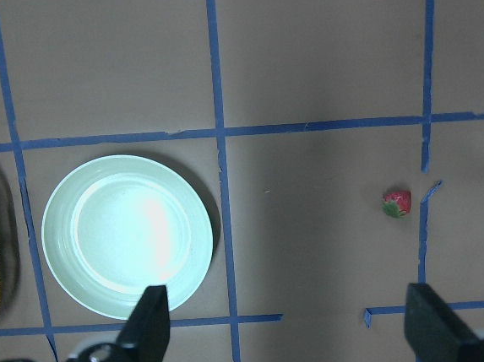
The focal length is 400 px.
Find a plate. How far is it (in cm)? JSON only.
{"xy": [127, 226], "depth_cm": 47.5}
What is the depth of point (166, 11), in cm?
43.0
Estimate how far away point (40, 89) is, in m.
0.446
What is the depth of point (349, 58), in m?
0.441
